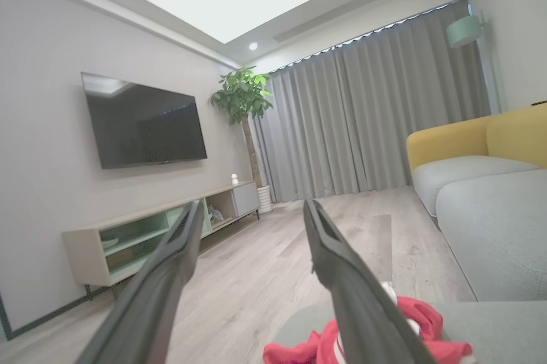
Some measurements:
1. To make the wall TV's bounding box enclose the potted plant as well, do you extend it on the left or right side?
right
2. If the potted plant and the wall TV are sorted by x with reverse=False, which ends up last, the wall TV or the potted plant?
the potted plant
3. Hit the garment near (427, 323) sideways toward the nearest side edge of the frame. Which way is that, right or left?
right
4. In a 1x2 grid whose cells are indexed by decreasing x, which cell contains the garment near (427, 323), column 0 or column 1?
column 0
